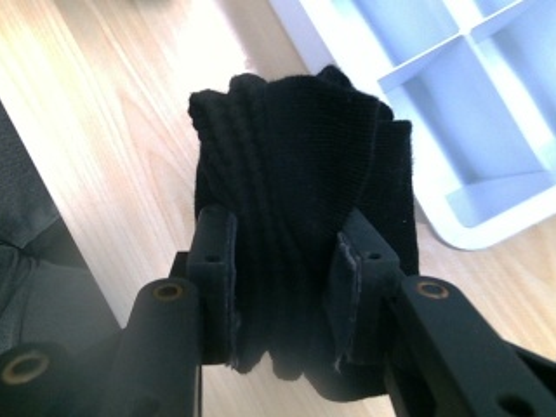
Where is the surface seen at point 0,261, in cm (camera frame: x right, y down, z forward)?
(-24.8, 4.8, 31.5)

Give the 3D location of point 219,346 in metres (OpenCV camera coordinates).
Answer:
(-0.012, 0.028, 0.076)

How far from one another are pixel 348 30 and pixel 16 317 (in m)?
0.348

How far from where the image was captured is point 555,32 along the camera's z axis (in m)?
0.212

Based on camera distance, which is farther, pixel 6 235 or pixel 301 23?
pixel 6 235

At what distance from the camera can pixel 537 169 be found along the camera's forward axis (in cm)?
18.5

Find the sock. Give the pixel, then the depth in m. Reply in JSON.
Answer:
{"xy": [304, 174], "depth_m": 0.095}

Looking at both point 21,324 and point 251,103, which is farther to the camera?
point 21,324

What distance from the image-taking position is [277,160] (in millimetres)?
95

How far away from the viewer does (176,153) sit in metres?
0.232

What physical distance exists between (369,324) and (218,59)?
0.665 ft

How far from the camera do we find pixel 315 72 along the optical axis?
22.7cm

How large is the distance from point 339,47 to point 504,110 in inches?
3.47

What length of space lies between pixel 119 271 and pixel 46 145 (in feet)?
0.309

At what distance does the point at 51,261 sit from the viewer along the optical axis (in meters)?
0.368

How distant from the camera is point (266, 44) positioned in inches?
9.26

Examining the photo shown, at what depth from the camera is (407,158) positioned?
11.2cm

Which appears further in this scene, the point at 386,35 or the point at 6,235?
the point at 6,235
